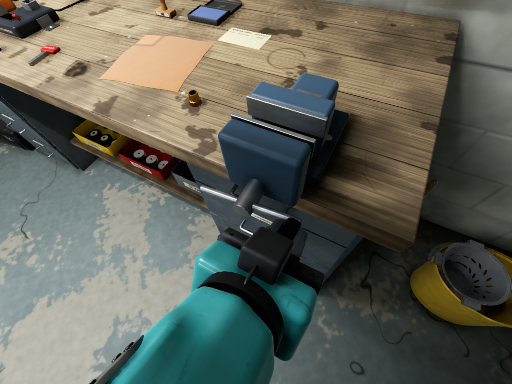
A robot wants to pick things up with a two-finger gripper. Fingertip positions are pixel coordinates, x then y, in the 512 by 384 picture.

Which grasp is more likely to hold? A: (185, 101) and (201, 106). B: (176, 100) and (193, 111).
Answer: A

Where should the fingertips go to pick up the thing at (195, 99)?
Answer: [[184, 104], [206, 98]]

